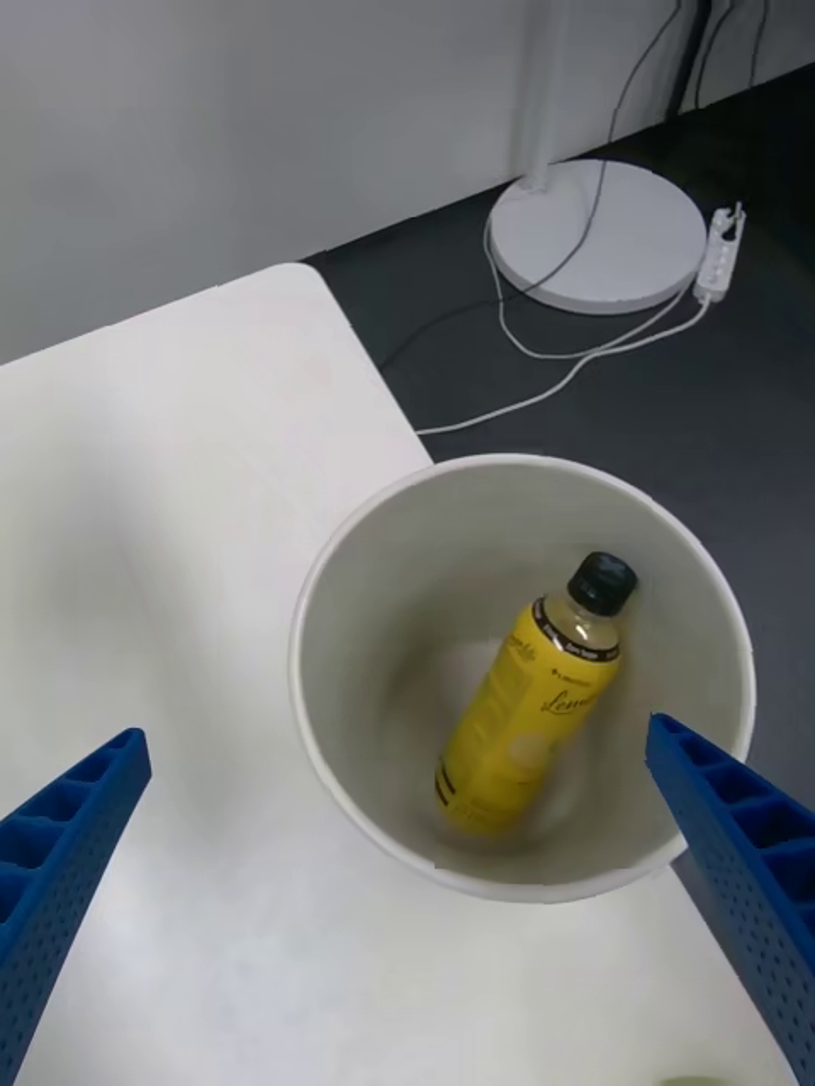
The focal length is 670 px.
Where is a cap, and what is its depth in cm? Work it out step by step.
Location: (601, 582)
Edge pixels: (586, 609), (619, 559)
Apparent span = sqrt((619 - 586)**2 + (609 - 559)**2) = 60 px
True span ~ 3.2 cm
Depth = focal length * true span / apparent span = 670 * 3.2 / 60 = 35.7 cm
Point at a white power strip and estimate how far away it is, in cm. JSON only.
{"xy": [713, 277], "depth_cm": 167.9}
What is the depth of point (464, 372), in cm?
162.1
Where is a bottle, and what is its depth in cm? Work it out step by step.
Location: (552, 666)
Edge pixels: (492, 667), (583, 718)
Apparent span = sqrt((583 - 492)**2 + (718 - 667)**2) = 104 px
True span ~ 5.9 cm
Depth = focal length * true span / apparent span = 670 * 5.9 / 104 = 38.0 cm
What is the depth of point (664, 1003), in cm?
42.2
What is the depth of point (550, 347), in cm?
164.4
